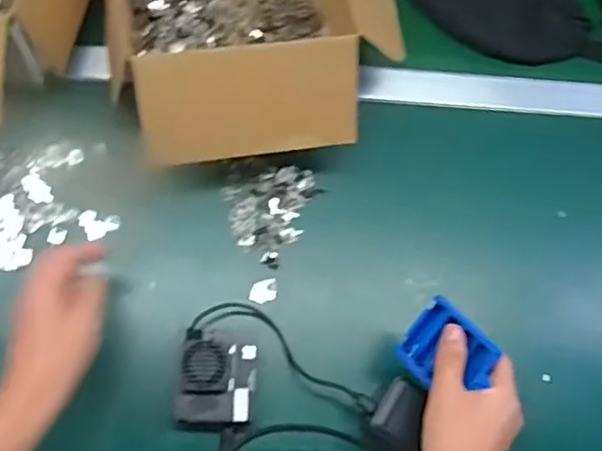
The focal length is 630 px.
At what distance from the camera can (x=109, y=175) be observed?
24.55 inches

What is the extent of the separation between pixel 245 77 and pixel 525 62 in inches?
14.14

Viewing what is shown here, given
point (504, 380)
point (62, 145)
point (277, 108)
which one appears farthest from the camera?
point (62, 145)

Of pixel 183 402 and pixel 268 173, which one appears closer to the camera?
pixel 183 402

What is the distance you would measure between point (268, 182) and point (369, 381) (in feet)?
0.695

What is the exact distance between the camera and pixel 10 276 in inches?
22.86

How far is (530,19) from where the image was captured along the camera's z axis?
71.5cm

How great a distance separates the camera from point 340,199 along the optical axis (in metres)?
0.651

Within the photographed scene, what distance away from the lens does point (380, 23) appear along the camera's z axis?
613 millimetres

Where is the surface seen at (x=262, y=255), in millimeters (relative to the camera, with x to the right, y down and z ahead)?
(-39, 29, 626)

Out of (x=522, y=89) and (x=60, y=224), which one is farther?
(x=522, y=89)

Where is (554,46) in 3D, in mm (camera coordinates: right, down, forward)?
(287, -204, 719)

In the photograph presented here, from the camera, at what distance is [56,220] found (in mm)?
604

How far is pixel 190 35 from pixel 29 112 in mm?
188

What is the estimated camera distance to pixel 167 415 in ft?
1.872

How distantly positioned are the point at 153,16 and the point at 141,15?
0.040ft

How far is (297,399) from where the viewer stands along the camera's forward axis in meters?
0.585

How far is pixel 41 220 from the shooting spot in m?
0.602

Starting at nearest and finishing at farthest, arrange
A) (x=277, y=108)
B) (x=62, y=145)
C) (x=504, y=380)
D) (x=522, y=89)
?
(x=504, y=380) → (x=277, y=108) → (x=62, y=145) → (x=522, y=89)

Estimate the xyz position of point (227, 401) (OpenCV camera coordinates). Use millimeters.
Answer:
(-64, 149, 552)

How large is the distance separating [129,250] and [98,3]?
0.269 m

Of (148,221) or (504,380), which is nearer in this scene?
(504,380)

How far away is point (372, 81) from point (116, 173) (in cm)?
30.3
